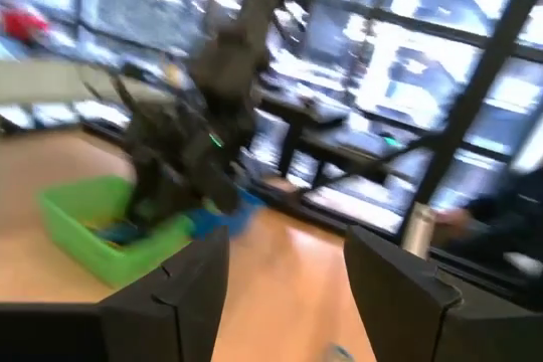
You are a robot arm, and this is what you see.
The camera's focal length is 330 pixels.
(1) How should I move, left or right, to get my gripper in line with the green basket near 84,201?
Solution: left
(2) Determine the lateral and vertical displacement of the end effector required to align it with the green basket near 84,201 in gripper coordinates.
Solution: 234 millimeters to the left, 110 millimeters down
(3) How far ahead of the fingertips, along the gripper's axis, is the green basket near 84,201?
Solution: about 291 millimeters
